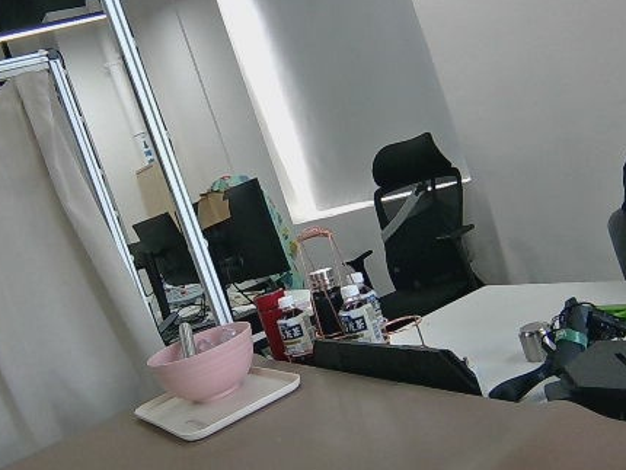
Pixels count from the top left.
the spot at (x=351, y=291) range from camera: 1.16 metres.
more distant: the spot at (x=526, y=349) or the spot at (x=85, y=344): The spot at (x=85, y=344).
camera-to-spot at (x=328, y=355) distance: 1.12 metres.
